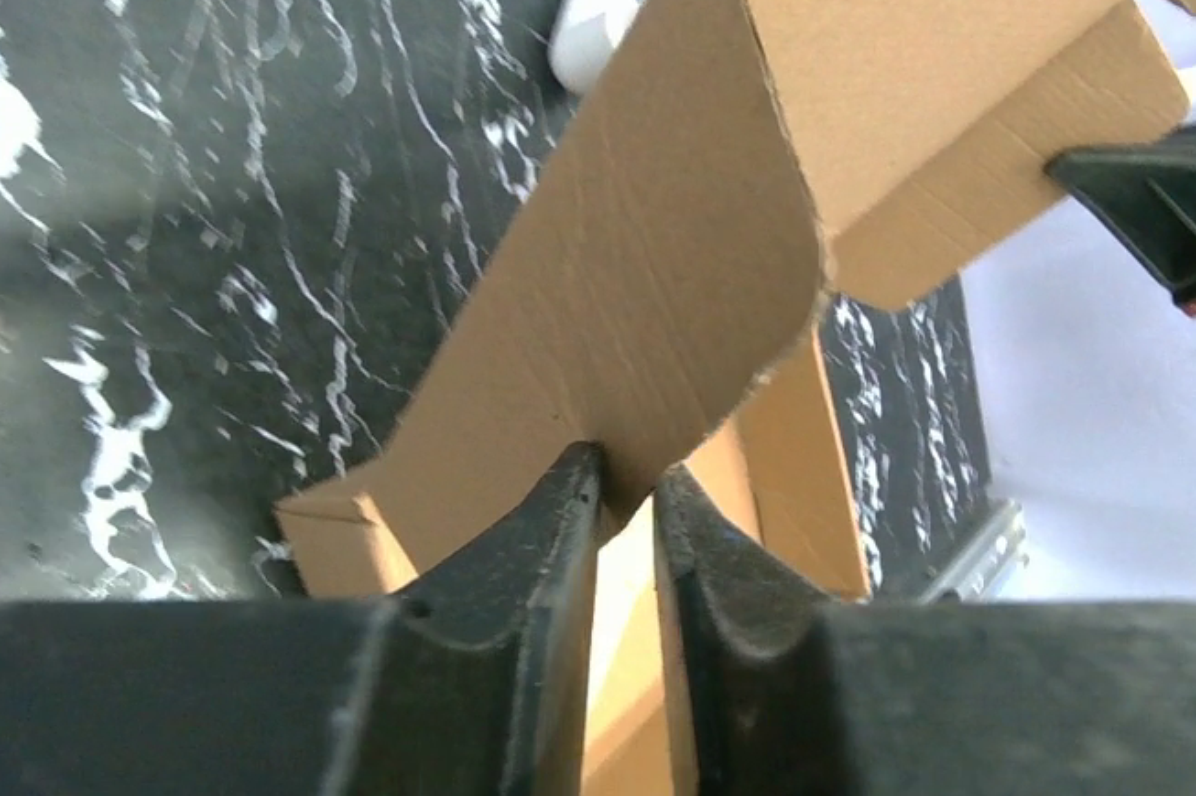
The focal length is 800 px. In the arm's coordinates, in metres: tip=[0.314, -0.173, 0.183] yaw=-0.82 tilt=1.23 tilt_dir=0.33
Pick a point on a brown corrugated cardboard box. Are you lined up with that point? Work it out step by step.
Brown corrugated cardboard box: at (863, 68)
Going straight down, the gripper lands at: (465, 466)
Gap right in the image ≈ 0.098 m
Gap up in the image ≈ 0.119 m
Image right, in the arm's axes = (cos(yaw), sin(yaw)) = (cos(-0.82), sin(-0.82)) = (0.682, -0.731)
Image up, in the arm's axes = (-sin(yaw), cos(yaw)) = (0.731, 0.682)
Move = gap right × image right + gap up × image up = 0.098 × (0.682, -0.731) + 0.119 × (0.731, 0.682) = (0.154, 0.010) m
Target = tip + move = (0.314, -0.173) + (0.154, 0.010) = (0.468, -0.163) m
Distance to move = √(0.154² + 0.010²) = 0.154 m
Lined up (within 0.02 m)? 0.154 ≥ 0.02, so no
